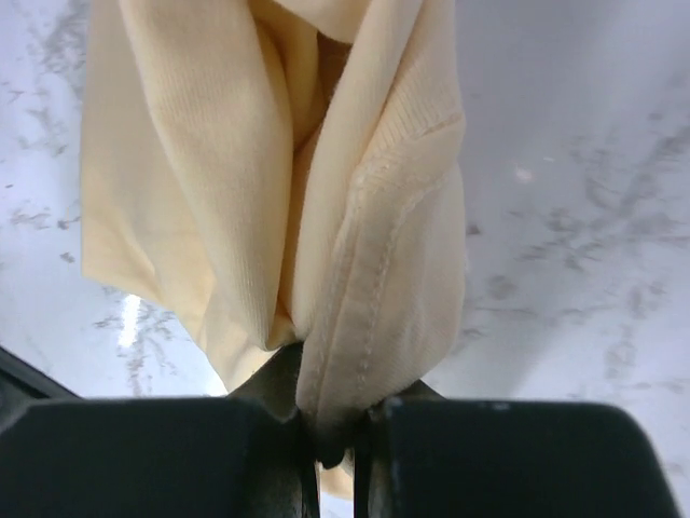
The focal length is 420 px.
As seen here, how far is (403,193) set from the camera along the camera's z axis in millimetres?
86

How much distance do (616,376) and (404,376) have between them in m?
0.175

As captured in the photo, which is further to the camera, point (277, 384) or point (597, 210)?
point (597, 210)

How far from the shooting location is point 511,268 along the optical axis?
0.658 feet

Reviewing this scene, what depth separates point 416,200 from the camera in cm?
8.6

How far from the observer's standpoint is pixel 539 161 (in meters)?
0.178

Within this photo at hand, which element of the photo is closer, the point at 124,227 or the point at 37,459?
the point at 37,459

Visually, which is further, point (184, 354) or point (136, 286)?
point (184, 354)

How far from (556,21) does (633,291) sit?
120 millimetres

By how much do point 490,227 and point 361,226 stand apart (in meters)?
0.128

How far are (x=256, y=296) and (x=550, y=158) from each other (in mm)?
136

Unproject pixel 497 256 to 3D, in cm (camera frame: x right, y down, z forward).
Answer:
(7.4, -0.2, 20.0)

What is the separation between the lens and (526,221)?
7.48 inches

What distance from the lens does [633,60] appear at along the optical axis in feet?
0.509

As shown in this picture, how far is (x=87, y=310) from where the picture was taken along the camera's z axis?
31.1 cm

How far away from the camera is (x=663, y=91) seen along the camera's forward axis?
0.156 meters

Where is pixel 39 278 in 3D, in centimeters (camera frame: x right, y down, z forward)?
(-22.8, 1.4, 31.4)
